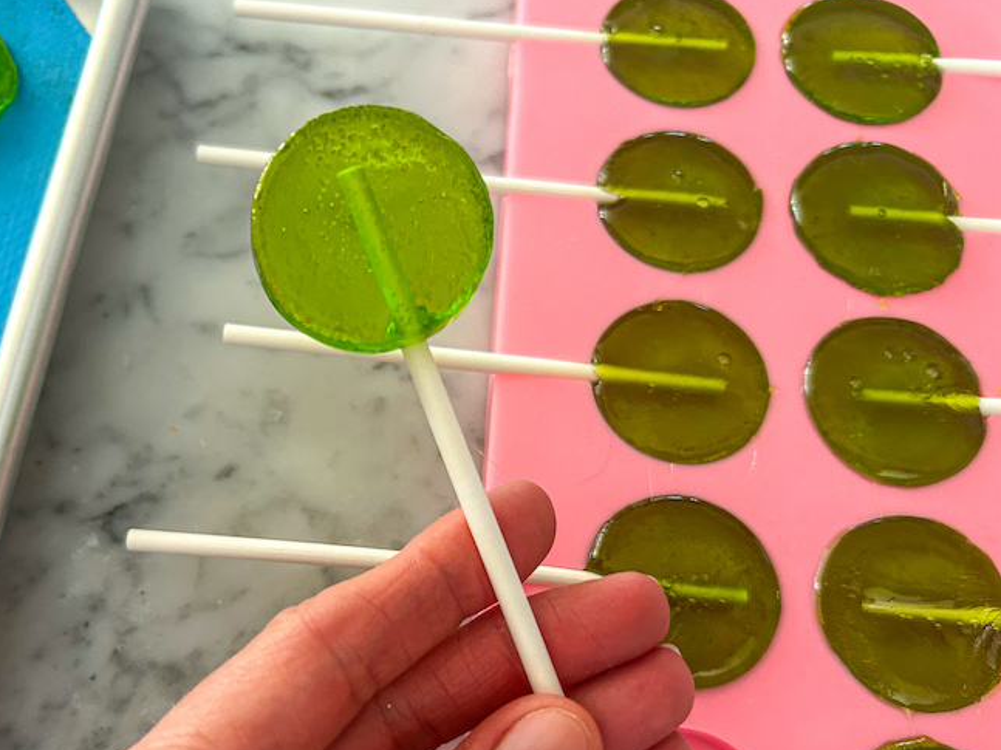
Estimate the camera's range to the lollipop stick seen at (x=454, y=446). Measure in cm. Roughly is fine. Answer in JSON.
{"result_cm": 18}
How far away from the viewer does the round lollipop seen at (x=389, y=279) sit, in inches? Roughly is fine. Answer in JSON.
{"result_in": 7}
